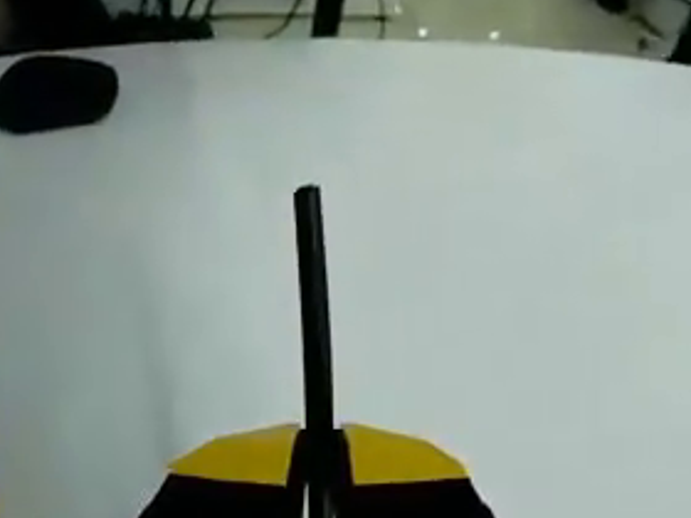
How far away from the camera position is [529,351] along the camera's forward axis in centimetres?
29.5

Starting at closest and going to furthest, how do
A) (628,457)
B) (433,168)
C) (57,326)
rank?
(57,326)
(628,457)
(433,168)

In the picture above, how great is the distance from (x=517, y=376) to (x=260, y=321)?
0.146m

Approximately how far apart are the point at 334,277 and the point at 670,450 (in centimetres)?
24.3

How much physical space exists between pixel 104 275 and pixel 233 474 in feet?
0.696

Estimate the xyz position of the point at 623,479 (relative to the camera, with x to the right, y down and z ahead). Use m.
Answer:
(0.161, 0.133, 0.253)

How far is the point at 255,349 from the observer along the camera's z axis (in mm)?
261

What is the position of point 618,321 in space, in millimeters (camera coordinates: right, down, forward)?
(185, 49, 322)

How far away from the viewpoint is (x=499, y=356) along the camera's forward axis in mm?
289

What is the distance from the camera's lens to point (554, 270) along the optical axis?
33.7 cm

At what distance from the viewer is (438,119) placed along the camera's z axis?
40.8 cm

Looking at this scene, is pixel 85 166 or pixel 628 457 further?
pixel 85 166

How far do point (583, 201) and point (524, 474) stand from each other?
231 millimetres

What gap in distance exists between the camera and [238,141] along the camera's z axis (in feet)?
1.130

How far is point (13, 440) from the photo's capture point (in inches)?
7.84

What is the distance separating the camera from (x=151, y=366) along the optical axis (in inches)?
9.51

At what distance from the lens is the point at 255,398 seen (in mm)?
245

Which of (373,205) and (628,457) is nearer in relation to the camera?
(628,457)

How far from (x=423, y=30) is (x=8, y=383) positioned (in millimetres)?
2231

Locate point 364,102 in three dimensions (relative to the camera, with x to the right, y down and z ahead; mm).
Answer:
(16, -123, 400)

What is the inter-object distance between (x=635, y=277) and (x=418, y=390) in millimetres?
203

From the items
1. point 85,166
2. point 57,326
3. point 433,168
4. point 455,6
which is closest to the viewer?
point 57,326
